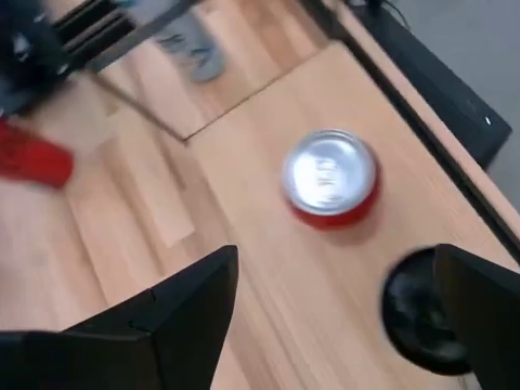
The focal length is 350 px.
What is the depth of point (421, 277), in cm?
15.7
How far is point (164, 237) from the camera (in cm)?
40.9
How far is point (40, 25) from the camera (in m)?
0.486
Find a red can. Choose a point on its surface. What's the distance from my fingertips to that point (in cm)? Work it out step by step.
Where the fingertips would meet: pixel (340, 256), depth ≈ 10.9 cm
Red can: pixel (10, 153), depth ≈ 37.5 cm
Ahead = object depth - fingertip depth = 37.5 - 10.9 = 26.6 cm
Right of the fingertips ≈ -33.1 cm
Down from the fingertips ≈ -6.5 cm
Total distance = √(ahead² + right² + down²) = √(26.6² + (-33.1)² + (-6.5)²) = 43.0 cm
